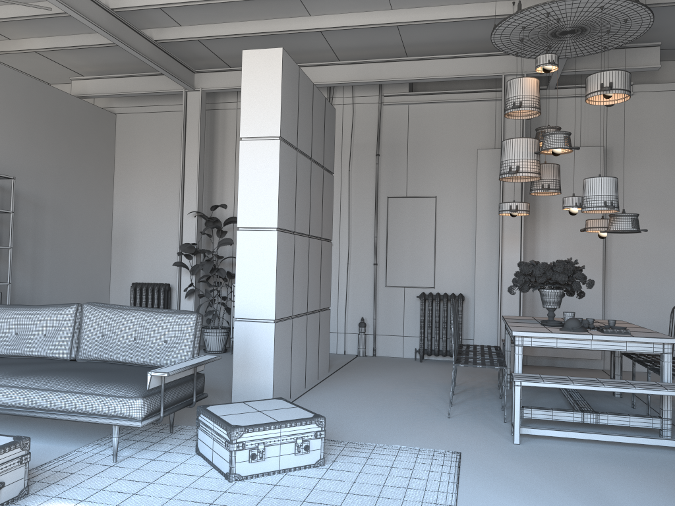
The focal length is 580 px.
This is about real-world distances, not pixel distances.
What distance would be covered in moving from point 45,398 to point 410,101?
21.3ft

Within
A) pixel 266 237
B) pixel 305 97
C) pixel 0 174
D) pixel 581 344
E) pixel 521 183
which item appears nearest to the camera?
pixel 581 344

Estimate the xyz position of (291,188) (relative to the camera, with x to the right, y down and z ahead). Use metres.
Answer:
(-0.44, -0.61, 5.58)

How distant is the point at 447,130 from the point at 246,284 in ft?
14.9

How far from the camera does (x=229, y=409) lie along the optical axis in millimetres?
3885

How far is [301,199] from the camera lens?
5.90 m

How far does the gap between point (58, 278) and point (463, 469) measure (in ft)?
22.5

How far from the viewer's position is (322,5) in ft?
22.3

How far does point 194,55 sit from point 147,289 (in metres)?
3.65

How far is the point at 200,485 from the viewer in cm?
335

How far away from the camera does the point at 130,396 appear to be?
3.63 meters

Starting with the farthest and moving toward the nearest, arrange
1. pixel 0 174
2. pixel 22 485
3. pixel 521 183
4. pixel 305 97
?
pixel 521 183, pixel 0 174, pixel 305 97, pixel 22 485

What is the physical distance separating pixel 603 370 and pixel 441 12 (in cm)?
505

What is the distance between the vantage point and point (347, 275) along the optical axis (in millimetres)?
8696

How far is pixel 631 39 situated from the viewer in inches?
233

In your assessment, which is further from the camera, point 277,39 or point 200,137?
point 200,137

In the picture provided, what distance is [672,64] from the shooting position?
824 cm

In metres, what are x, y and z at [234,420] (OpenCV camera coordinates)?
(-0.63, 1.04, 3.61)

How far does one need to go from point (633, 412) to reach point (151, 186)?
755 centimetres

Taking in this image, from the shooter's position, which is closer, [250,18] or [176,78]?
[250,18]

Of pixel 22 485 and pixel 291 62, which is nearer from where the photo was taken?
pixel 22 485

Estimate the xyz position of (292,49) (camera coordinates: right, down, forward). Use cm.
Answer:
(-63, -285, 817)

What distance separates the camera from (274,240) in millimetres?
5211
